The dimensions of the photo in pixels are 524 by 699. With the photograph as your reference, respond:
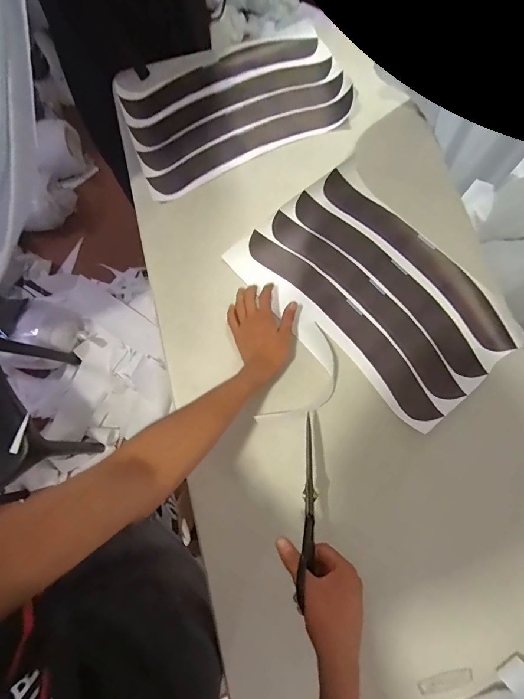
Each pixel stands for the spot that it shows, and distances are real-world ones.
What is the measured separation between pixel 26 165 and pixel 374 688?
938 mm

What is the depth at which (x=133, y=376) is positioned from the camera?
1.349 metres

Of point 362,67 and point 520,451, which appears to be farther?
point 362,67

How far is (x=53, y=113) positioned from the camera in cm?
155.9

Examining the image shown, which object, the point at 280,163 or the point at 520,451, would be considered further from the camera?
the point at 280,163

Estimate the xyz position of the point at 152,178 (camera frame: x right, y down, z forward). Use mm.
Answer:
(-205, -319, 644)

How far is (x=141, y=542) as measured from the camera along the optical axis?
522 millimetres

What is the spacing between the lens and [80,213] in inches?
57.20

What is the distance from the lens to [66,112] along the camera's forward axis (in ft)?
5.170

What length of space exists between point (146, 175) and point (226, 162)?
155mm

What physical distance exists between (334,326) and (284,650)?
55.0 cm

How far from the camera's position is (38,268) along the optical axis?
1399 millimetres

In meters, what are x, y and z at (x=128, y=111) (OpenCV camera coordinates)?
(-0.263, -0.471, 0.681)

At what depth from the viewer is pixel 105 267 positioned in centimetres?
142.5

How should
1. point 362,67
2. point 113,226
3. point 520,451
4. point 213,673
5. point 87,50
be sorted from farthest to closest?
point 113,226 > point 87,50 > point 362,67 > point 520,451 > point 213,673

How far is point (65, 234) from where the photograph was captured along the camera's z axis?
144.5 cm

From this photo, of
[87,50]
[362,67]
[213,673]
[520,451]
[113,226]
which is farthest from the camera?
[113,226]

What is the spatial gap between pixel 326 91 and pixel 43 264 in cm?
126.4

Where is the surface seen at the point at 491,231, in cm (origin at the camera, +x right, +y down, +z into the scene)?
(70.3, -36.2, 105.3)

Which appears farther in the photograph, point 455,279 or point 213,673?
point 455,279

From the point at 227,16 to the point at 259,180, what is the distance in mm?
1466

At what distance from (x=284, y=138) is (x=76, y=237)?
1.139 metres

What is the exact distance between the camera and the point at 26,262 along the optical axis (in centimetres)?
137.1
